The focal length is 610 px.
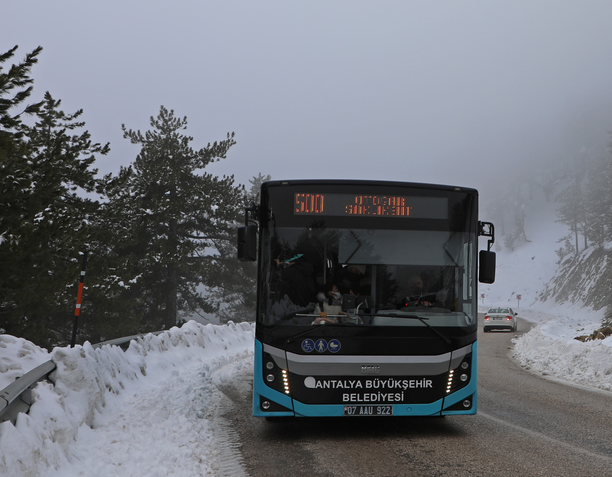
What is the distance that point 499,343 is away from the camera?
89.7 feet

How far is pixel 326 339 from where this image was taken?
7.25m

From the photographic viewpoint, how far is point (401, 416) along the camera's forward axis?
785 centimetres

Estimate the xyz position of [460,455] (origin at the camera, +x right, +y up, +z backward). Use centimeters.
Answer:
(162, -228, -638)

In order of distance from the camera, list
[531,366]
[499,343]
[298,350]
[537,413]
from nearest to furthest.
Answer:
[298,350] < [537,413] < [531,366] < [499,343]

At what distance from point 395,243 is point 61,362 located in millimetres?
4324

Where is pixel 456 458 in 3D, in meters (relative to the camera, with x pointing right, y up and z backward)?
(1.55, -2.26, -6.24)

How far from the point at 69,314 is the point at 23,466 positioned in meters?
22.4

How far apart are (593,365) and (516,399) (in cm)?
467

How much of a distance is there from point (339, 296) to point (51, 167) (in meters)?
14.1

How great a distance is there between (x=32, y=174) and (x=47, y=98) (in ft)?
33.7

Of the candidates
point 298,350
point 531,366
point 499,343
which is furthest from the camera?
point 499,343

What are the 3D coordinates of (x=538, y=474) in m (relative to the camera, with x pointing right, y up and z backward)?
(2.11, -2.14, -5.48)

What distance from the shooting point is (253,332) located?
1058 inches

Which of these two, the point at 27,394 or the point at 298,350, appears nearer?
the point at 27,394

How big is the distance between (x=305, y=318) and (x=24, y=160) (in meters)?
12.7

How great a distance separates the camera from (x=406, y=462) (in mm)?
6136

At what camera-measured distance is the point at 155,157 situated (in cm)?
3415

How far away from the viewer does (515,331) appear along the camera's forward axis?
39539 mm

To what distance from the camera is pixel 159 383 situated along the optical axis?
37.5 feet

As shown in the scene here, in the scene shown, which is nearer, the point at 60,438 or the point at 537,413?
the point at 60,438

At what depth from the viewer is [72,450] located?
5705 millimetres

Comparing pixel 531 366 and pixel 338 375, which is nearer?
pixel 338 375
